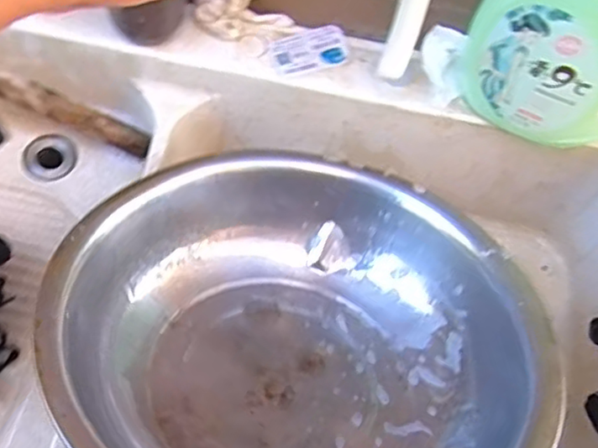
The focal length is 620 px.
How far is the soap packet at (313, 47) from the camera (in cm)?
68.9
